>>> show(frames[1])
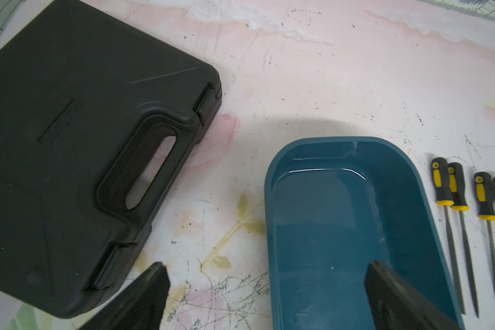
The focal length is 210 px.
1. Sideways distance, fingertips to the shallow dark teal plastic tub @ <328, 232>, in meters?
right: 0.073
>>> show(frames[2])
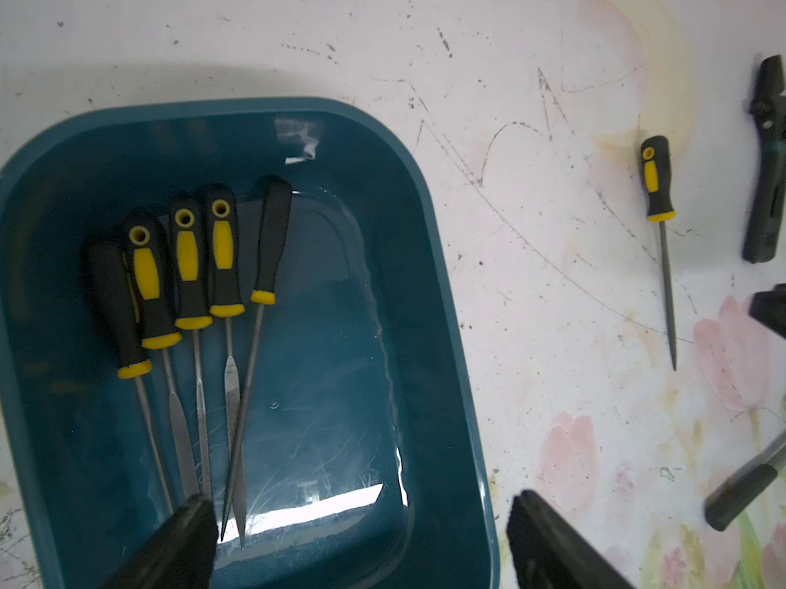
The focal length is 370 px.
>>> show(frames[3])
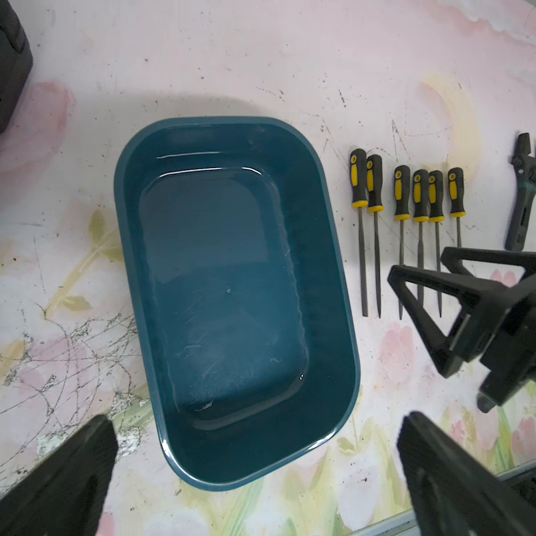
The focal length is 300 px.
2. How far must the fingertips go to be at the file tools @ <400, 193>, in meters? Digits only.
0.344
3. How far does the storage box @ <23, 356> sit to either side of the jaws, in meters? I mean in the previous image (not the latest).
left: 0.115
